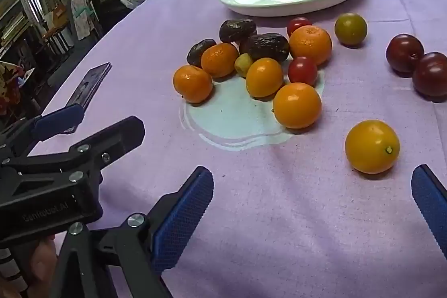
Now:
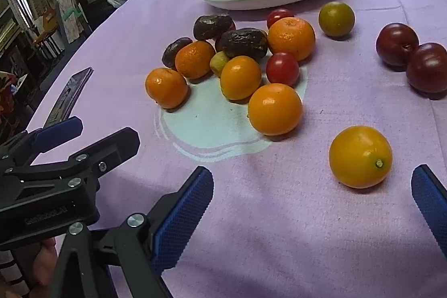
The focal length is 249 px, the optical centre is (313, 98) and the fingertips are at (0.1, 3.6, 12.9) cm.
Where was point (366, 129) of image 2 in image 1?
[378, 123]
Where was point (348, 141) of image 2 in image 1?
[362, 131]
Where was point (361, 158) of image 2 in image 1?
[373, 145]
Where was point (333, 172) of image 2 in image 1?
[348, 159]
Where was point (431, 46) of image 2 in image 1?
[435, 55]
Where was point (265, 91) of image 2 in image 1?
[289, 88]
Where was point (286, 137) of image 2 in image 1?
[306, 130]
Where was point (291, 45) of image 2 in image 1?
[311, 51]
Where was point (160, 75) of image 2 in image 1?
[189, 71]
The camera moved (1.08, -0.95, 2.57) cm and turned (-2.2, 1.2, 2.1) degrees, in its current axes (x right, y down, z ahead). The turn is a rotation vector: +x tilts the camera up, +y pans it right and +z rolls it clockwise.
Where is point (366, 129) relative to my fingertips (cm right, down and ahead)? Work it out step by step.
Match in image 1: (378, 123)
Lens distortion: small
Corrected for the turn = (378, 123) rotated by (2.2, -1.2, -2.1) degrees = (373, 111)
Disparity in y = 111 - 129 = -18 px
Pixels from centre = 111 - 98 = 13 px
Depth = (focal length * move down - pixels from centre * move ahead) / disparity = (249 * (-0.95) - 13 * 2.57) / (-18) = (-236.55 - 33.41) / (-18) = -269.96 / (-18) = 15.0 cm
Right of the camera = (x - centre x) * depth / focal length = (366 - 313) * 15.0 / 249 = 3.2 cm
Down from the camera = (y - centre y) * depth / focal length = (129 - 98) * 15.0 / 249 = 1.9 cm
Offset = (right, down, depth) - fingertips = (3.2, 1.9, 15.0) - (0.1, 3.6, 12.9) = (3.1, -1.7, 2.1) cm
Between the fingers? no
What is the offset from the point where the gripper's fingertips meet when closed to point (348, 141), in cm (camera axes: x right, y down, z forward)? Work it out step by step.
Match in image 1: (362, 131)
Lens distortion: small
Corrected for the turn = (362, 131) rotated by (2.2, -1.2, -2.1) degrees = (357, 120)
Disparity in y = 120 - 141 = -21 px
Pixels from centre = 120 - 98 = 22 px
Depth = (focal length * move down - pixels from centre * move ahead) / disparity = (249 * (-0.95) - 22 * 2.57) / (-21) = (-236.55 - 56.54) / (-21) = -293.09 / (-21) = 14.0 cm
Right of the camera = (x - centre x) * depth / focal length = (348 - 313) * 14.0 / 249 = 2.0 cm
Down from the camera = (y - centre y) * depth / focal length = (141 - 98) * 14.0 / 249 = 2.4 cm
Offset = (right, down, depth) - fingertips = (2.0, 2.4, 14.0) - (0.1, 3.6, 12.9) = (1.9, -1.2, 1.1) cm
Between the fingers? maybe
